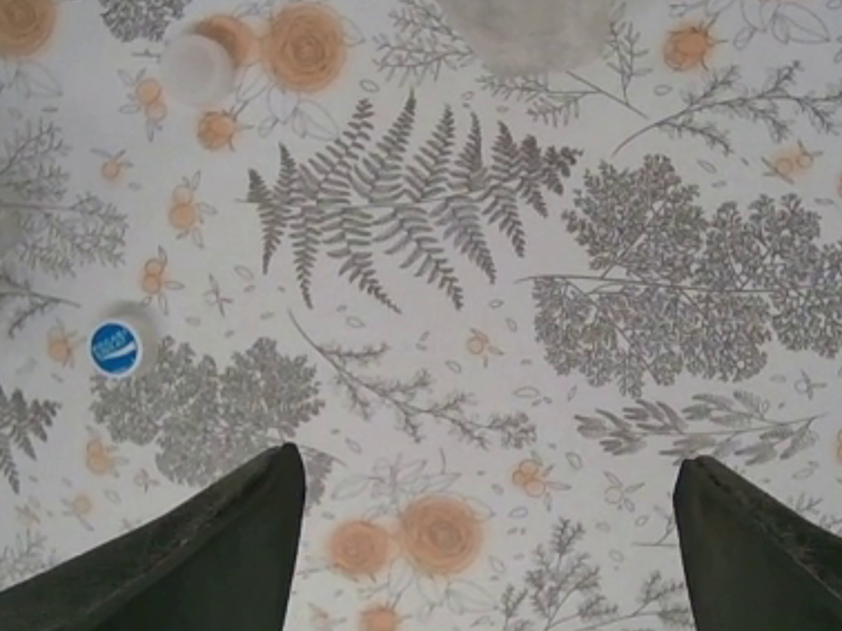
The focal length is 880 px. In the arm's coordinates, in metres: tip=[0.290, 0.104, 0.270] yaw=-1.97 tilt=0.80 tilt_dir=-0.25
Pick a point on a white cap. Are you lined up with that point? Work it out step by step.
White cap: pixel (197, 70)
Where the gripper would land if lowered vertically: (578, 355)
Gap right in the image ≈ -0.176 m
Gap up in the image ≈ 0.131 m
Image right, in the arm's axes = (cos(yaw), sin(yaw)) = (cos(-1.97), sin(-1.97)) = (-0.389, -0.921)
Image up, in the arm's axes = (-sin(yaw), cos(yaw)) = (0.921, -0.389)
Move = gap right * image right + gap up * image up = -0.176 * (-0.389, -0.921) + 0.131 * (0.921, -0.389) = (0.189, 0.111) m
New position = tip + move = (0.290, 0.104) + (0.189, 0.111) = (0.479, 0.215) m
Length of the move = sqrt(0.189^2 + 0.111^2) = 0.219 m
Lined up (within 0.02 m)? 0.219 >= 0.02, so no
